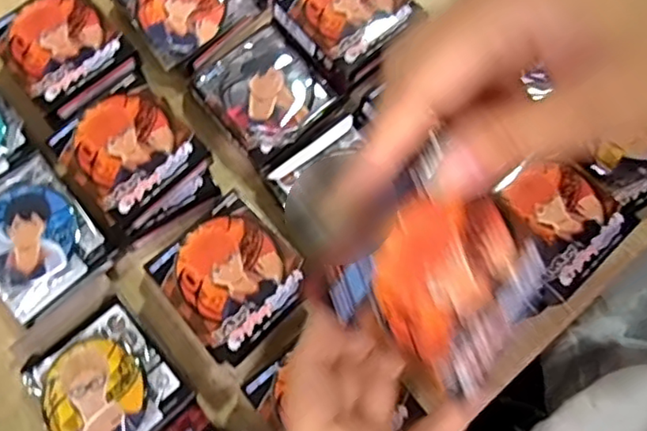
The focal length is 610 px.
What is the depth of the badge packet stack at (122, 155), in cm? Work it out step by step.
Edge pixels: (88, 102), (183, 211)
Real size ≈ 8.5 cm
Apparent size = √((183 - 88)² + (211 - 102)²) = 145 px
Distance from the camera = focal length · real size / apparent size = 610 · 8.5 / 145 = 35.8 cm
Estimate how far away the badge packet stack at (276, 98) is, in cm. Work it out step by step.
Edge pixels: (226, 53), (305, 145)
Real size ≈ 7.5 cm
Apparent size = √((305 - 226)² + (145 - 53)²) = 121 px
Distance from the camera = focal length · real size / apparent size = 610 · 7.5 / 121 = 37.8 cm
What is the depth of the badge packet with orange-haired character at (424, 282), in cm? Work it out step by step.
Edge pixels: (498, 200), (394, 345)
Real size ≈ 5.8 cm
Apparent size = √((498 - 394)² + (345 - 200)²) = 178 px
Distance from the camera = focal length · real size / apparent size = 610 · 5.8 / 178 = 19.9 cm
